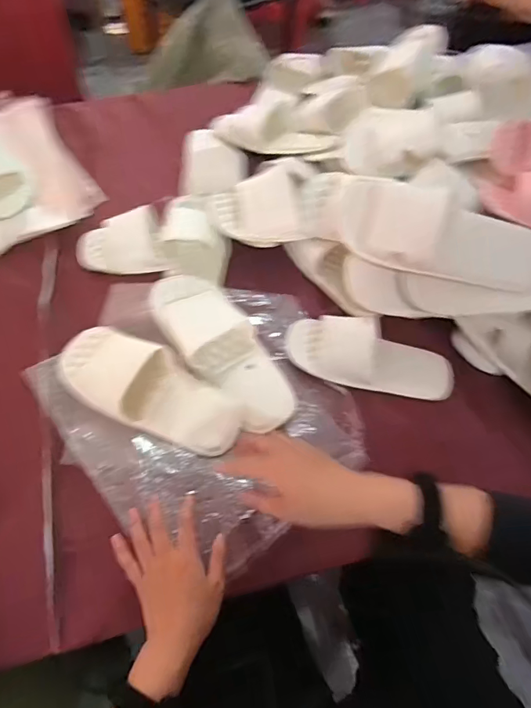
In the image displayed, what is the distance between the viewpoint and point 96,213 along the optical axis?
0.712m

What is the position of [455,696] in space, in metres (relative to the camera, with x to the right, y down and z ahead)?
(0.199, 0.365, 0.456)

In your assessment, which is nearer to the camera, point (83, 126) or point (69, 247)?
point (69, 247)

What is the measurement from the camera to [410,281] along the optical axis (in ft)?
2.091

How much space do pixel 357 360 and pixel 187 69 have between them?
104.5cm

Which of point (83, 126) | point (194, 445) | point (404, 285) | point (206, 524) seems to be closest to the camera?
point (206, 524)

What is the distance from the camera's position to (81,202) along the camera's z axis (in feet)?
2.362

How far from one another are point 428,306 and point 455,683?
45.2 centimetres

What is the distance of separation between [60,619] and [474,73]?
104.9 centimetres

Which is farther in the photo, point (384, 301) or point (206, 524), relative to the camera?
point (384, 301)

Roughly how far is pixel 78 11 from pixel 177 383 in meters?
2.107

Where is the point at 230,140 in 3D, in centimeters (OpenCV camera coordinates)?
(-6.5, -37.1, 79.2)

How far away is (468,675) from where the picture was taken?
0.463m

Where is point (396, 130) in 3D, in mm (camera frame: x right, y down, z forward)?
(180, -309, 648)

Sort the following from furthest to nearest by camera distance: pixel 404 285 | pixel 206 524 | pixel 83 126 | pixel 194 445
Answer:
pixel 83 126 > pixel 404 285 > pixel 194 445 > pixel 206 524

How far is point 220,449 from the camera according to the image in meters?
0.557

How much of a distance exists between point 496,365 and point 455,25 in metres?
1.073

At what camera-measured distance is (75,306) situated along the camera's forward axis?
67.1 centimetres

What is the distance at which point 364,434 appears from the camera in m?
0.572

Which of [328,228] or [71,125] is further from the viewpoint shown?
[71,125]

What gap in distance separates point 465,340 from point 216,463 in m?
0.393

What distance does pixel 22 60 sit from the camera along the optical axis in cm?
181.5

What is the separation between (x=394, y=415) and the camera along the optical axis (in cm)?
59.4
